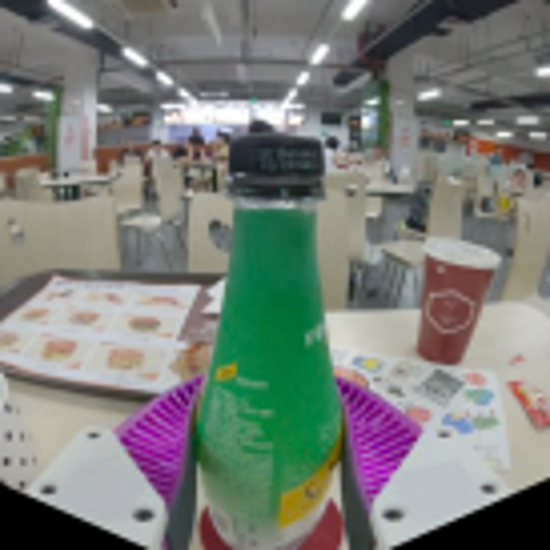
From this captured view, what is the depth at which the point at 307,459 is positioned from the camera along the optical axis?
0.09 meters

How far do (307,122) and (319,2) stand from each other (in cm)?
306.0

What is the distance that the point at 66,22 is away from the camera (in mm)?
3004

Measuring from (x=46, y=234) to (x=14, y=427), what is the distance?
0.64 m

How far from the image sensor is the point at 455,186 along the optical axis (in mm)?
1665

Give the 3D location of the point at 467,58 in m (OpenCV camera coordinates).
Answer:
(3.521, -3.813, 4.676)

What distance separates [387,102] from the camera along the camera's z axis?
5701 mm

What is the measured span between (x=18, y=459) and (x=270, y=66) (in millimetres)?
7625

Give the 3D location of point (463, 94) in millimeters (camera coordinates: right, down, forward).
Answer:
(4132, -3818, 6034)

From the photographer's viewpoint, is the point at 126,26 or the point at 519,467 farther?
the point at 126,26

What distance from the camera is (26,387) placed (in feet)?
0.89

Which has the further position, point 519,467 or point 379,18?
point 379,18

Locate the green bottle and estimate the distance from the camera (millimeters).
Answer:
(270,363), 90 millimeters

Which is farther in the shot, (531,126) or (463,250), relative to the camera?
(531,126)

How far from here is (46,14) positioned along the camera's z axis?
2577 millimetres

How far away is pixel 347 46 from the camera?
548.4 cm

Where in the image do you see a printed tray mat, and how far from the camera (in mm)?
(86,331), 382 mm

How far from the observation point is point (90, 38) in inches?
147.46

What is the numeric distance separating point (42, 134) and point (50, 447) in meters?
7.57

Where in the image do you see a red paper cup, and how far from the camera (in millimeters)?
(455, 303), 325 millimeters
